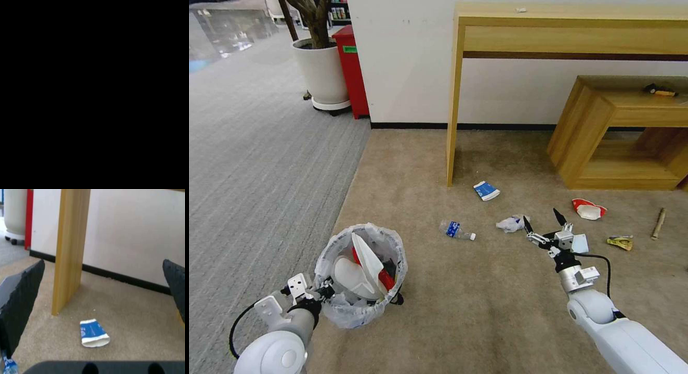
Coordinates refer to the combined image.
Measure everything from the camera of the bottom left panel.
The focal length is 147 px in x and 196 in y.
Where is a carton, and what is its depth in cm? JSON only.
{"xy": [94, 337], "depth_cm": 58.4}
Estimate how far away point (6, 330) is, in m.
0.08
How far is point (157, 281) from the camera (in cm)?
118.1
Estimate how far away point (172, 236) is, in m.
1.12
